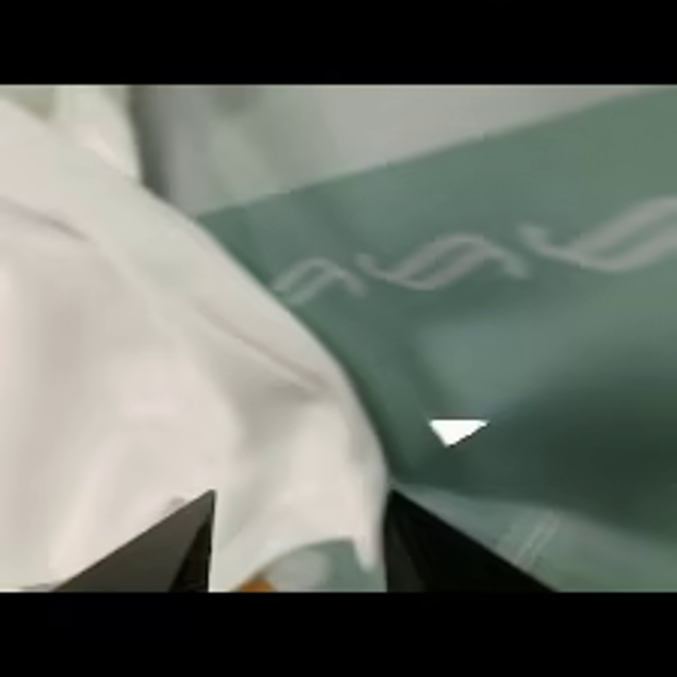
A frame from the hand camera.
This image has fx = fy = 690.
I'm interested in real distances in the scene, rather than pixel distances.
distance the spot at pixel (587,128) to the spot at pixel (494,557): 0.087 m
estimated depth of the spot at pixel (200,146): 0.155 m
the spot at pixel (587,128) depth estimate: 0.103 m
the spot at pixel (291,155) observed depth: 0.141 m
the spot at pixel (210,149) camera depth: 0.154 m
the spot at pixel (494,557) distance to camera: 0.147 m
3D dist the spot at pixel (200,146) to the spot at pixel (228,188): 0.011 m
